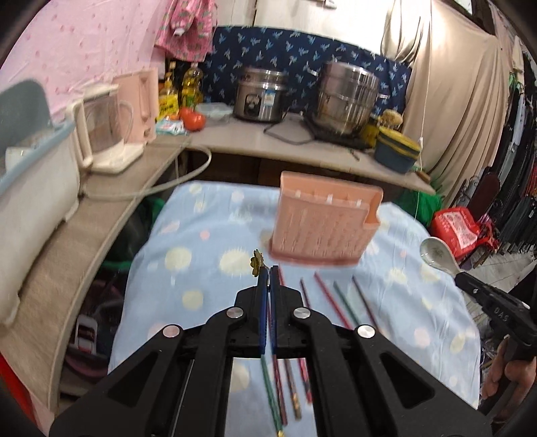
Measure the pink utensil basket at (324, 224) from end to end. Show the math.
Physical size ~ 16.1 cm
Endpoints: (319, 265), (333, 178)
Apparent size = sqrt((333 - 319)**2 + (265 - 178)**2) = 88 px
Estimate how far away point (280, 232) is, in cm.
33.9
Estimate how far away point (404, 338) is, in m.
0.265
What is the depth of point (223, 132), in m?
0.743
